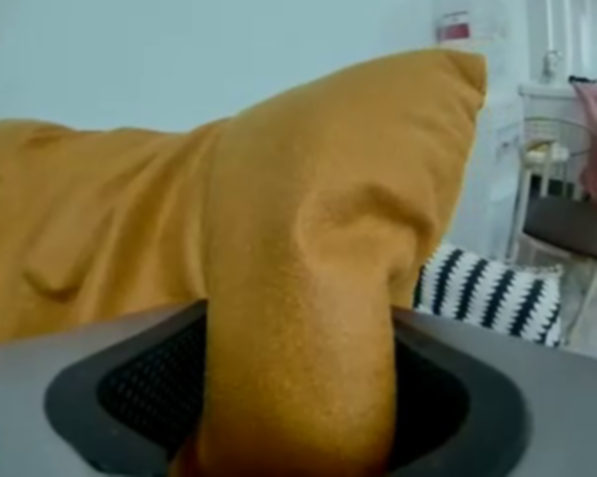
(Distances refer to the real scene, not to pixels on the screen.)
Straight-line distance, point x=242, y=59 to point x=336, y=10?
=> about 35.6 cm
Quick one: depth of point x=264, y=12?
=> about 61.5 cm
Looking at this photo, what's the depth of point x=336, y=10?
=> about 71.1 cm
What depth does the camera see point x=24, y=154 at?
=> about 18.0 cm
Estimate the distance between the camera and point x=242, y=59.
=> about 64.4 cm
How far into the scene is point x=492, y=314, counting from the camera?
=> about 58.2 cm
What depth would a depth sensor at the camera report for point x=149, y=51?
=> about 52.7 cm
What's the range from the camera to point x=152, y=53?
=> about 53.4 cm
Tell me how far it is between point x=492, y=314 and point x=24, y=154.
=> about 78.6 cm
